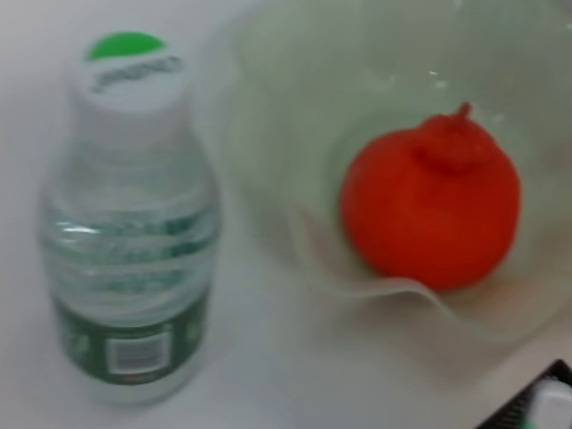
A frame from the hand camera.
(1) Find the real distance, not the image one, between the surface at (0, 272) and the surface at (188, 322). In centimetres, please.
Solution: 11.9 cm
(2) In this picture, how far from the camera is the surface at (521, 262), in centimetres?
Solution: 40.0 cm
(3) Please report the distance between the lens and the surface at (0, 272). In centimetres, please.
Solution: 36.8 cm
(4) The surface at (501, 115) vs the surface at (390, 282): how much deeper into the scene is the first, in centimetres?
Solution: 11.0 cm
